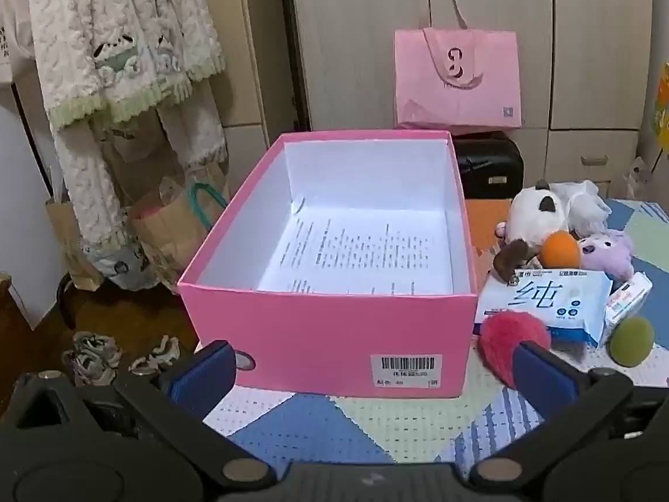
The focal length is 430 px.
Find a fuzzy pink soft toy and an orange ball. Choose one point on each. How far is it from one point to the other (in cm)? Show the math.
Fuzzy pink soft toy: at (504, 331), depth ~ 31.7 cm
Orange ball: at (559, 250), depth ~ 38.8 cm
Offset across the image ~ 9.9 cm
Depth offset = 38.8 - 31.7 = 7.1 cm
Distance = sqrt(offset across the image**2 + depth offset**2) = sqrt(9.9**2 + 7.1**2) = 12.2 cm
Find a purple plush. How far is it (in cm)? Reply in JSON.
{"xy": [607, 253], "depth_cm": 38.6}
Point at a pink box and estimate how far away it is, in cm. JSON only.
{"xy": [333, 271], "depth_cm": 46.5}
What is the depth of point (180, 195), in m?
1.132
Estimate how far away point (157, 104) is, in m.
0.976
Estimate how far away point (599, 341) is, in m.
0.339
